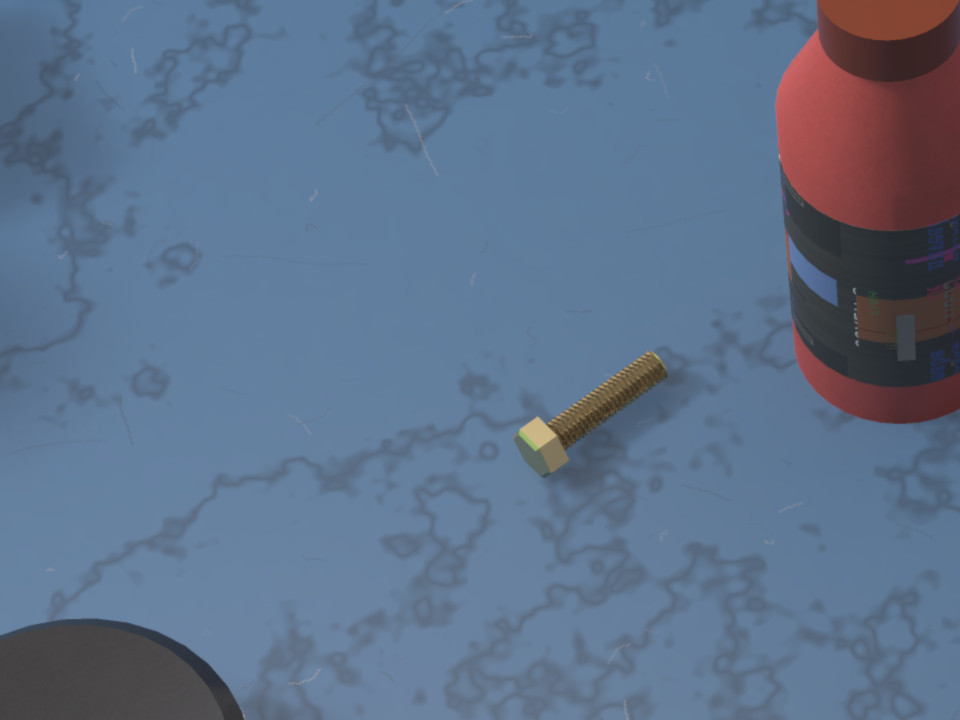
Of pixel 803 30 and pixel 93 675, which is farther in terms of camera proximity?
pixel 803 30

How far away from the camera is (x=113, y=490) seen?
754 mm

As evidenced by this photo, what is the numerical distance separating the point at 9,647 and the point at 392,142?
0.602 ft

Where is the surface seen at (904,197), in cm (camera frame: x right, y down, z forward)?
(8.9, -3.4, 66.9)

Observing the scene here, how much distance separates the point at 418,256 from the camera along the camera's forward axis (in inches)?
30.86

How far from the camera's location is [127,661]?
0.685m

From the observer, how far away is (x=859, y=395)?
2.401 feet

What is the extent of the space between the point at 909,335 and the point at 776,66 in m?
0.120

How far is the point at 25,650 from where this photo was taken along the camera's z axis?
0.690m

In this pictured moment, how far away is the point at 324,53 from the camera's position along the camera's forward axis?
32.54 inches

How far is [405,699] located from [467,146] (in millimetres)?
159

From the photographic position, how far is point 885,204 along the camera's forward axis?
0.671 metres

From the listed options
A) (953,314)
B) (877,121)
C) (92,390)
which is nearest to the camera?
(877,121)

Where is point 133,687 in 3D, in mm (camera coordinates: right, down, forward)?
(-74, 70, 681)

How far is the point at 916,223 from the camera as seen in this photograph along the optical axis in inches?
26.62

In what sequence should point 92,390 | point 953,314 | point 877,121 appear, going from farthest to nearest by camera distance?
1. point 92,390
2. point 953,314
3. point 877,121

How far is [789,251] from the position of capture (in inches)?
28.14

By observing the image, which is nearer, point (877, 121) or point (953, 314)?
point (877, 121)

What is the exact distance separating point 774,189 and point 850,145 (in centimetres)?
11.6

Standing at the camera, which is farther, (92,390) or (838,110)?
(92,390)

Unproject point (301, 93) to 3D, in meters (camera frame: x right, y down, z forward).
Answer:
(-0.046, -0.069, 0.820)

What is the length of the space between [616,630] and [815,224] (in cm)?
10.3

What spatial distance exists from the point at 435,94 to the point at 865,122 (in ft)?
0.585
